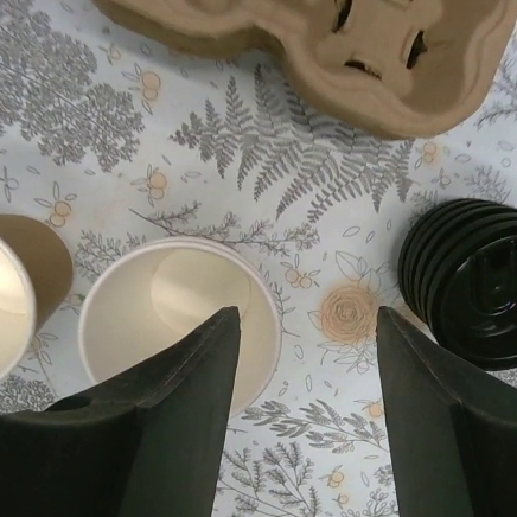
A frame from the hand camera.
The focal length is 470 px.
(1) Quick sanity check: is the floral table cover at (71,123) closer than 0.4 m to the end effector tips? Return JSON.
Solution: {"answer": true}
(2) How far sideways must you move the gripper to be aligned with the cup at (19,250)? Use m. Return JSON. Positive means left.
Solution: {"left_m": 0.134}
(3) Tell me the distance from the camera to the cup at (19,250). Use m. Return JSON.
Solution: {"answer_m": 0.214}
